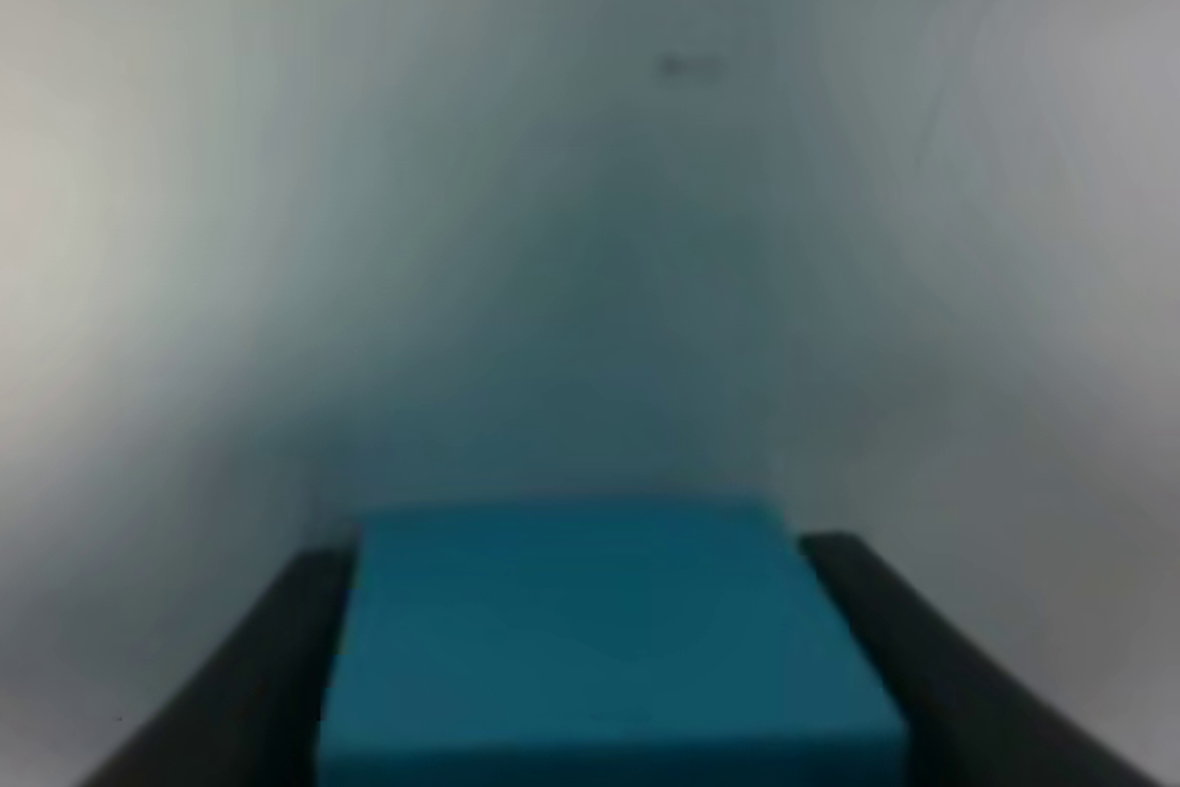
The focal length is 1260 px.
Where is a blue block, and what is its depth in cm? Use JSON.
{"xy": [590, 643], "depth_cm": 10.3}
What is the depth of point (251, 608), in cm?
11.6
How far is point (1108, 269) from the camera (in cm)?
12.0
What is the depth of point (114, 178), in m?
0.104
